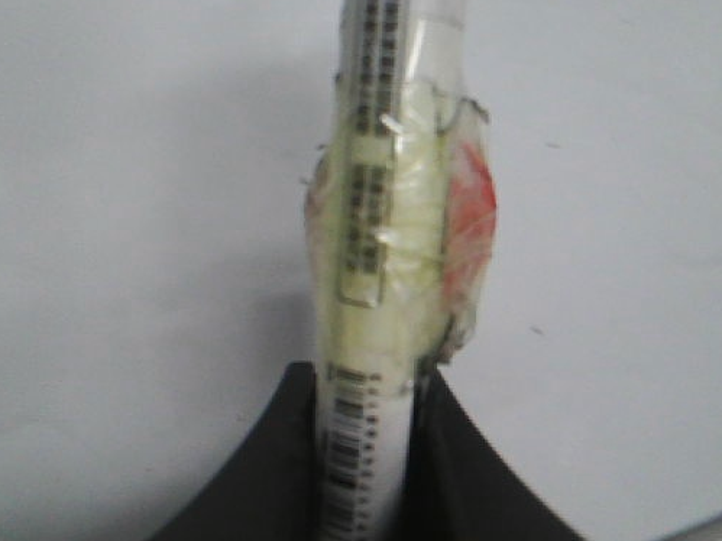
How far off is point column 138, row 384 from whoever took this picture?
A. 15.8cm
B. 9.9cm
A.
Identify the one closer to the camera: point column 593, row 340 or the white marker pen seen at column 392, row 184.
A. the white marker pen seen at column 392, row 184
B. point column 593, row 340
A.
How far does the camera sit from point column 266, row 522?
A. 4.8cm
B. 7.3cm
B.
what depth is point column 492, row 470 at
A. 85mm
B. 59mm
A.
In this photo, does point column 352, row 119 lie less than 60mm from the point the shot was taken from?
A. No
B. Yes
A.
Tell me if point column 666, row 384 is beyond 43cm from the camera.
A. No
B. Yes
A.
